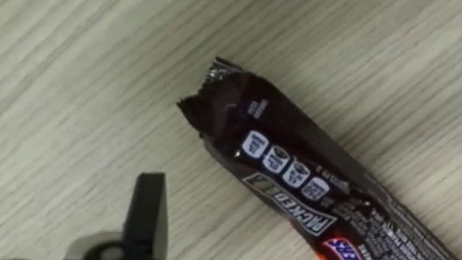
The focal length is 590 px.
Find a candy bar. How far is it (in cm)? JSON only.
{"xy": [337, 199], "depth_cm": 19.9}
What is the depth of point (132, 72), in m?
0.213
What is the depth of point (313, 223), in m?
0.207
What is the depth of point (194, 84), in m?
0.214
